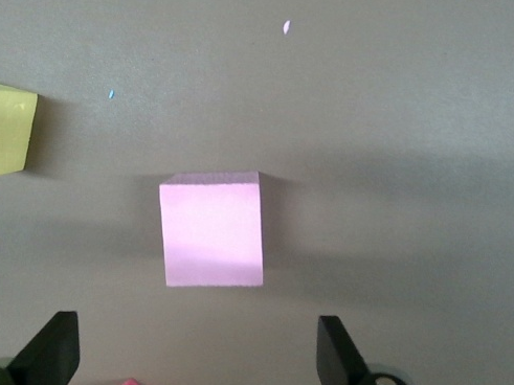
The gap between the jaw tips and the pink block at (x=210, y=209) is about 91 millimeters.
